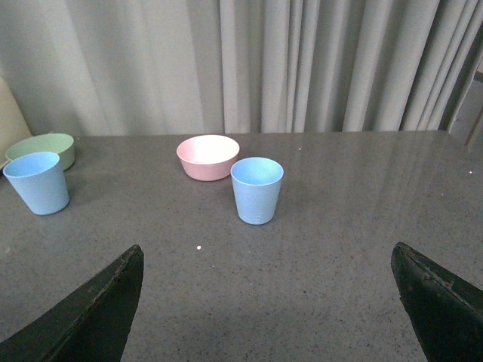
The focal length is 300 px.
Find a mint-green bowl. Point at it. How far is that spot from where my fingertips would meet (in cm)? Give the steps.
Where the fingertips would meet: at (265, 252), depth ~ 10.0 cm
Mint-green bowl: at (59, 143), depth ~ 63.5 cm
Forward = object depth - fingertip depth = 63.5 - 10.0 = 53.5 cm
Right of the fingertips ~ -39.6 cm
Down from the fingertips ~ -11.0 cm
Distance = sqrt(forward**2 + right**2 + down**2) = sqrt(53.5**2 + (-39.6)**2 + (-11.0)**2) = 67.5 cm
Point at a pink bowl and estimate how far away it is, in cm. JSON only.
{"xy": [207, 156], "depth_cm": 62.1}
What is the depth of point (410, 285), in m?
0.089
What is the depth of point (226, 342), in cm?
30.5
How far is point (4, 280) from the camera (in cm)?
37.3
